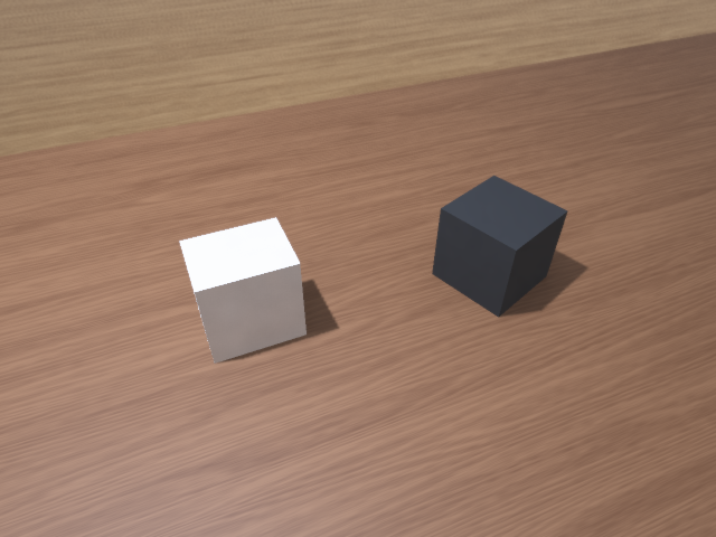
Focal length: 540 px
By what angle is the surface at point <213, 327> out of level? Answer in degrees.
90
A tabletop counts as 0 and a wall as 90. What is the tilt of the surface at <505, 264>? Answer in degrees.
90
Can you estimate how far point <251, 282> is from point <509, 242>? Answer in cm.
14.9
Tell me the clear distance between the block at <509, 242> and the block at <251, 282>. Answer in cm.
9.8
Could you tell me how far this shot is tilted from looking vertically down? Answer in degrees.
48
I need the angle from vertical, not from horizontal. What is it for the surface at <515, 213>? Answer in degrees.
90
